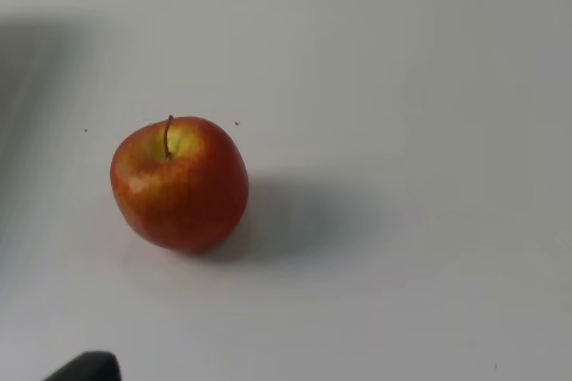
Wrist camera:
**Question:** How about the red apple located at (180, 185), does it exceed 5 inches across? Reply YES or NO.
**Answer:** NO.

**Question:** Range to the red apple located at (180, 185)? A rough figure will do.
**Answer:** Maybe 0.42 metres.

